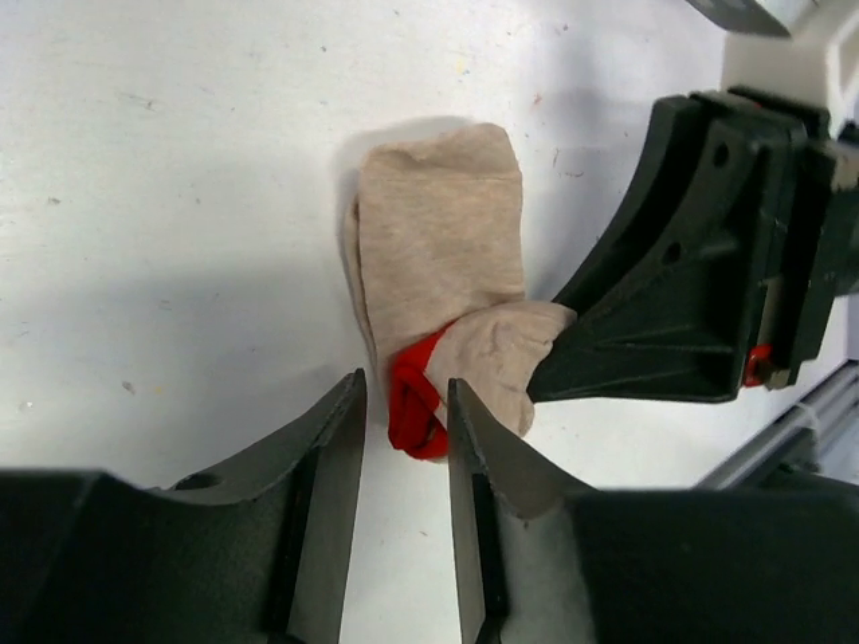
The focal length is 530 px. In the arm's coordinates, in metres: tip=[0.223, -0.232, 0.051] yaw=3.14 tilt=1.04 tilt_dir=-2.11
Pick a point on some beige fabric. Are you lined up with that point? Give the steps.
Beige fabric: at (431, 228)
Where the gripper would land, going straight down: (330, 371)
Gap right in the picture ≈ 0.035 m
Gap up in the picture ≈ 0.051 m
Picture right, in the arm's axes = (cos(yaw), sin(yaw)) = (cos(3.14), sin(3.14)) = (-1.000, 0.002)
Picture up, in the arm's axes = (-sin(yaw), cos(yaw)) = (-0.002, -1.000)
Move = gap right · picture right + gap up · picture up = 0.035 · (-1.000, 0.002) + 0.051 · (-0.002, -1.000) = (-0.035, -0.051) m
Target = tip + move = (0.223, -0.232) + (-0.035, -0.051) = (0.188, -0.283) m
Distance to move = √((-0.035)² + (-0.051)²) = 0.062 m
Lined up (within 0.02 m)? 0.062 ≥ 0.02, so no
